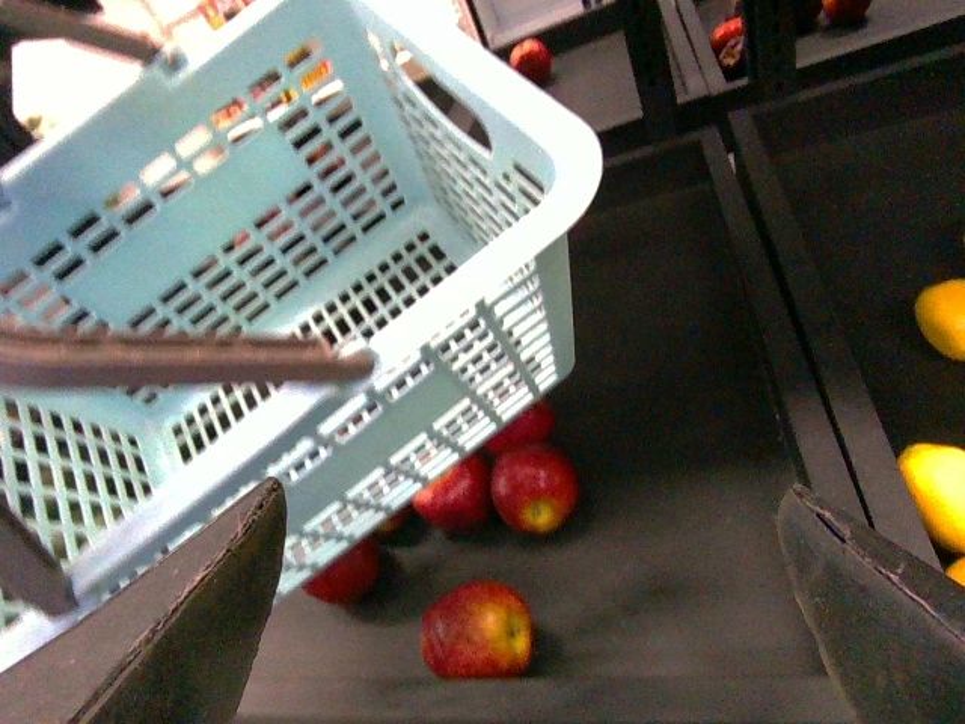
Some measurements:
| the lemon at column 934, row 490 offset left or right | Right: 30.3 centimeters. |
| tool tip to the lemon at column 934, row 490 along axis | 24.0 centimeters. |
